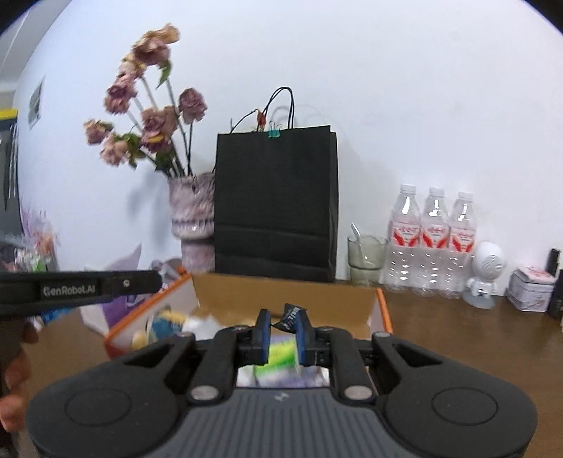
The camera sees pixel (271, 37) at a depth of 48cm.
